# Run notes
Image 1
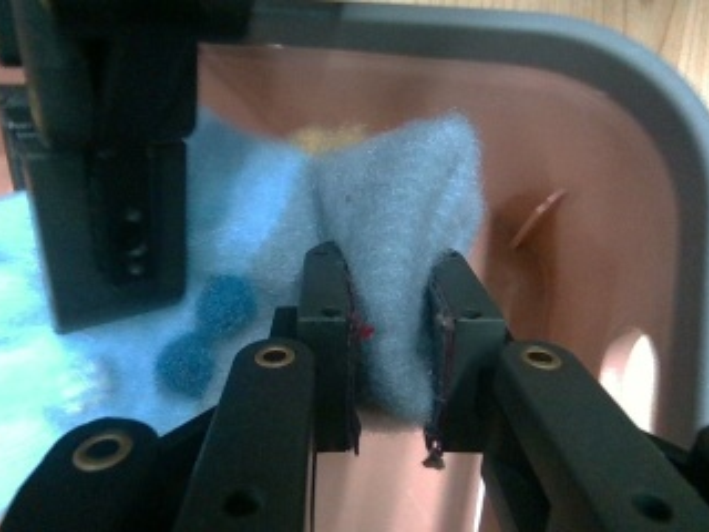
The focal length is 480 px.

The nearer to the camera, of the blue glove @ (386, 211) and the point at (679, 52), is the blue glove @ (386, 211).
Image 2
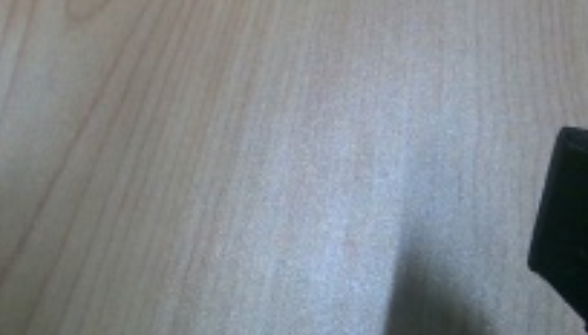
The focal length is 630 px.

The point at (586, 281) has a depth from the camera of 0.089 m.
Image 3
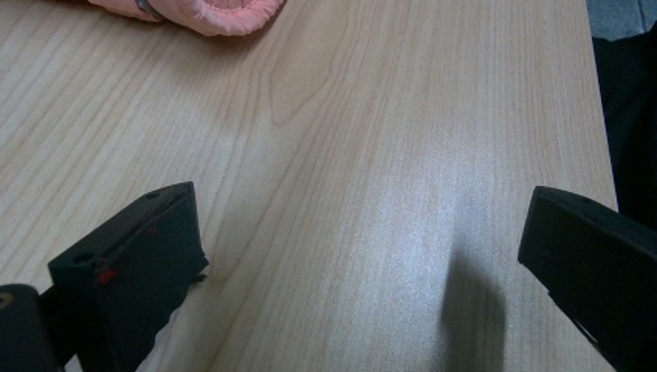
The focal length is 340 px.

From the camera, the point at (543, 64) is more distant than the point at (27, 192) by 0.045 m.
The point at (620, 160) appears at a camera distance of 0.149 m.
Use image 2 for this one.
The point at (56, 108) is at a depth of 0.107 m.
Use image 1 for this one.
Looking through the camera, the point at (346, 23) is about 0.105 m away.
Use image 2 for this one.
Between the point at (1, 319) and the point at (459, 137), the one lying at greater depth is the point at (459, 137).
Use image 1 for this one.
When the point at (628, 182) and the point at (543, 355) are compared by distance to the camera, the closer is the point at (543, 355).
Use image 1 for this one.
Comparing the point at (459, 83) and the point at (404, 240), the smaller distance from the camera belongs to the point at (404, 240).
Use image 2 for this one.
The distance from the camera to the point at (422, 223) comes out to 0.117 m.
